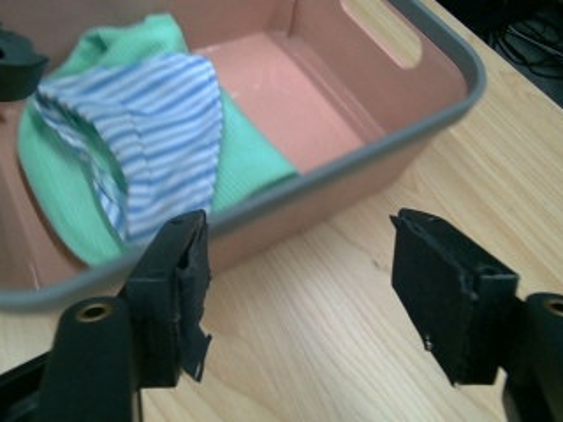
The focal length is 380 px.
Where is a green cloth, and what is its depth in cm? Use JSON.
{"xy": [254, 166], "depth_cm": 23.5}
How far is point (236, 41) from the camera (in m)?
0.324
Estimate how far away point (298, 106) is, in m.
0.295
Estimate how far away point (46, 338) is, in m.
0.202
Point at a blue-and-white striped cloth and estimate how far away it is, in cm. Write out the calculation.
Position in the image: (143, 108)
Opposite edges: (90, 164), (219, 96)
Apparent span = √((219 − 90)² + (164 − 96)²) = 146 px
Physical span ≈ 8.9 cm
Depth = focal length × physical span ÷ apparent span = 380 × 8.9 ÷ 146 = 23.2 cm
